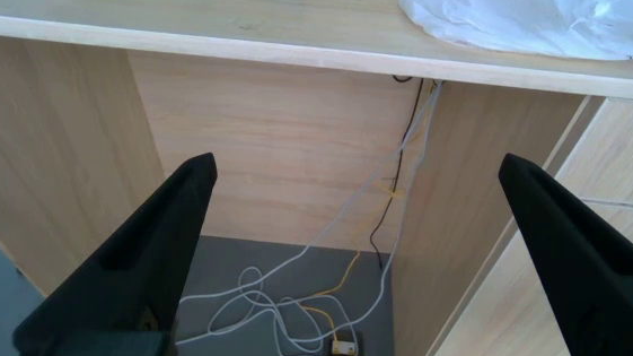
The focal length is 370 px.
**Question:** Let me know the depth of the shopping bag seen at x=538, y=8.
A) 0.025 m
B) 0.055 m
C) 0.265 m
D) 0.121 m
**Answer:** C

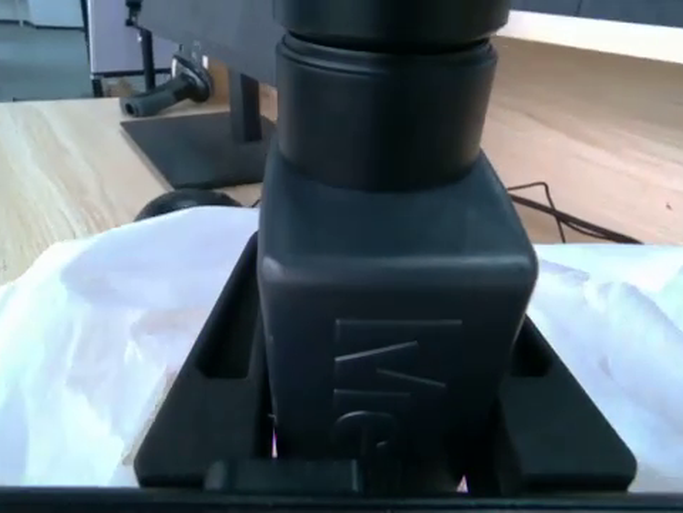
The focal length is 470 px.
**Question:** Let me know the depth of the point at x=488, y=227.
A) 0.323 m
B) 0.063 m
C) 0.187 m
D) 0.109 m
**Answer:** B

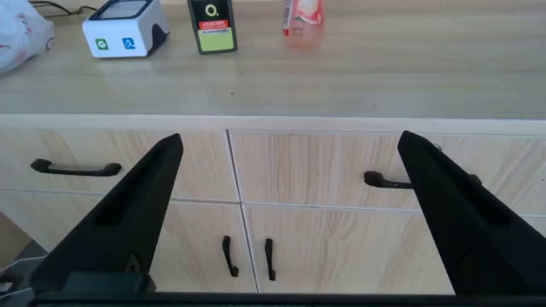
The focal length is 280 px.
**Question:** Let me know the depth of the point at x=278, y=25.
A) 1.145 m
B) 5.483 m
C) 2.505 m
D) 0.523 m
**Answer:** D

